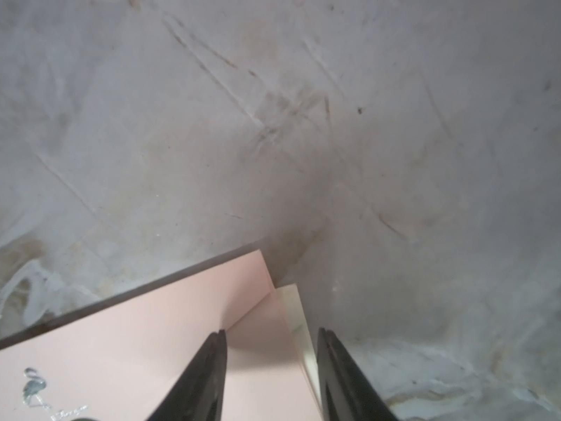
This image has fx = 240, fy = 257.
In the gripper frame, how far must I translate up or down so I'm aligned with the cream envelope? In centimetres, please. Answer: 1.6 down
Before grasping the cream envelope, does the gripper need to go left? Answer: yes
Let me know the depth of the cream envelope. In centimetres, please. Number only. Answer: 10.5
